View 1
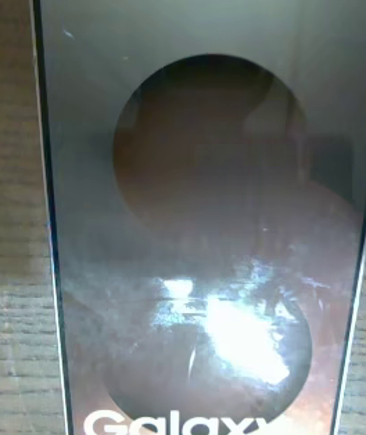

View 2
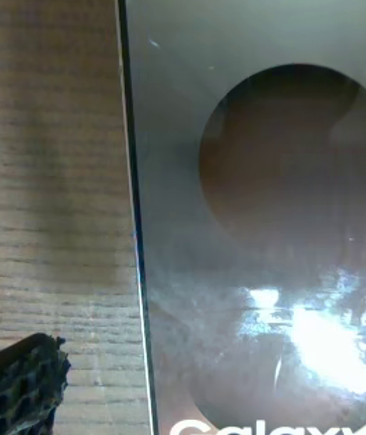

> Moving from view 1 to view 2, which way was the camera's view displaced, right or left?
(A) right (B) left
(B) left
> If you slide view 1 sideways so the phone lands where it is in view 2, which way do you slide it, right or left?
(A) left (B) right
(B) right
